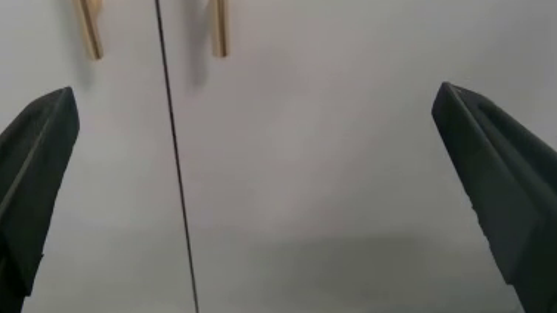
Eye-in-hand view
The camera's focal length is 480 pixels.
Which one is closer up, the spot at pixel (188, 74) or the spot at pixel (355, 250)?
the spot at pixel (188, 74)

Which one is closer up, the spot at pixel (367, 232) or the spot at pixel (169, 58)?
the spot at pixel (169, 58)

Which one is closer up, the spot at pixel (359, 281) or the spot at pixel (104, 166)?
the spot at pixel (104, 166)

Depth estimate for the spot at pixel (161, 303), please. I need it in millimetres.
around 570 millimeters

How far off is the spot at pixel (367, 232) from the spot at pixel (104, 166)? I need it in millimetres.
around 275 millimeters

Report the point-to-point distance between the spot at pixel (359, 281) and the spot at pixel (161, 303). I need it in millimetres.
around 236 millimeters

